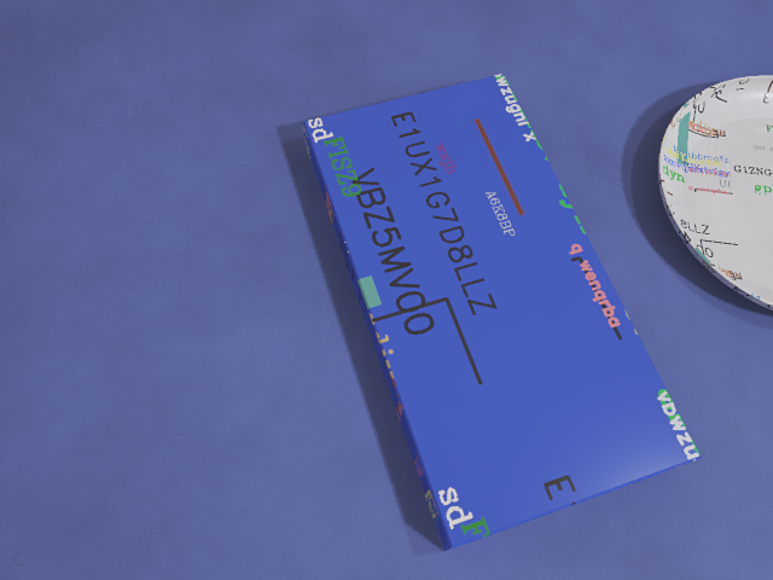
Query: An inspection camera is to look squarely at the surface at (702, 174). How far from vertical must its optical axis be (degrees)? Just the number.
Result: 0
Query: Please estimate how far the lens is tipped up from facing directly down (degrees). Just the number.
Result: 25
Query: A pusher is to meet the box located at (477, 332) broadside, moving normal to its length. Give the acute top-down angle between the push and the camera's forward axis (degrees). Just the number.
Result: 72
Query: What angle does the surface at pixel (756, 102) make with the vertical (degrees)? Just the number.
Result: 62
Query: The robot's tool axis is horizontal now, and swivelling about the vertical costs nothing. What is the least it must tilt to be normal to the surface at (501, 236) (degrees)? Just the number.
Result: 90
